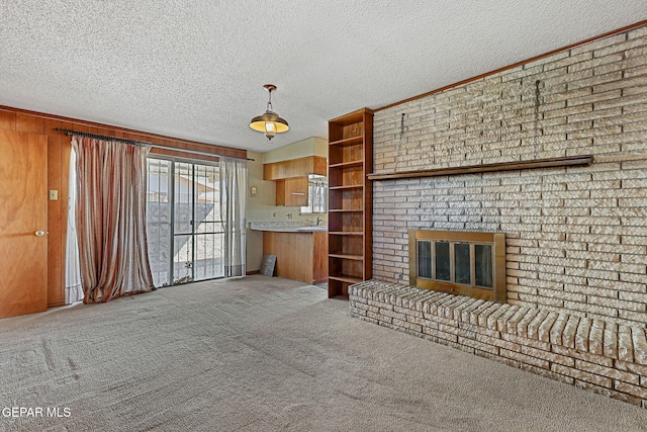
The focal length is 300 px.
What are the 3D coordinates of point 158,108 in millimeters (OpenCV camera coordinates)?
(-2093, -1357, 3852)

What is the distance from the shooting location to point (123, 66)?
2.78m

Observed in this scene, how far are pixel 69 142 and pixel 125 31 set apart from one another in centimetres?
286

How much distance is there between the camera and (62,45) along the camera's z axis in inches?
95.4

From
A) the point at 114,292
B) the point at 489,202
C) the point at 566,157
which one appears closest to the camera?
the point at 566,157

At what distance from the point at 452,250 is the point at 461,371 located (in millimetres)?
1316

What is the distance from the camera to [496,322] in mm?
2488

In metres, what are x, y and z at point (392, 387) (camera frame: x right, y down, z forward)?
(0.48, 1.20, 2.13)

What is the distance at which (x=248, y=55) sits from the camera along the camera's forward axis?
8.66ft

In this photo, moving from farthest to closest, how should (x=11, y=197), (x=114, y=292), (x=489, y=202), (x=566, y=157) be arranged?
1. (x=114, y=292)
2. (x=11, y=197)
3. (x=489, y=202)
4. (x=566, y=157)

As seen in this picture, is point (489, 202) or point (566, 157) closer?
point (566, 157)

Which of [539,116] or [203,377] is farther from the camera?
[539,116]

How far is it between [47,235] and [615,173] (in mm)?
6105

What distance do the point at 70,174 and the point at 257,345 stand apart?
12.1 ft

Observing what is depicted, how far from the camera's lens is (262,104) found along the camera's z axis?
3828mm

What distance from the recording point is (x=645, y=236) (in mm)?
2281

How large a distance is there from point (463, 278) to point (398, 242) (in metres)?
0.88

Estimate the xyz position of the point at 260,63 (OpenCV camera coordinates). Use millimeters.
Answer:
(-579, -1399, 2787)

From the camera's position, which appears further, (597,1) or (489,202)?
(489,202)

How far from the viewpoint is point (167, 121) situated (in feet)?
14.3

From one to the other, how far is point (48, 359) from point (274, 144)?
4456 millimetres

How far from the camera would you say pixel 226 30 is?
7.55 feet

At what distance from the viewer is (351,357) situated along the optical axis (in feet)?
8.49
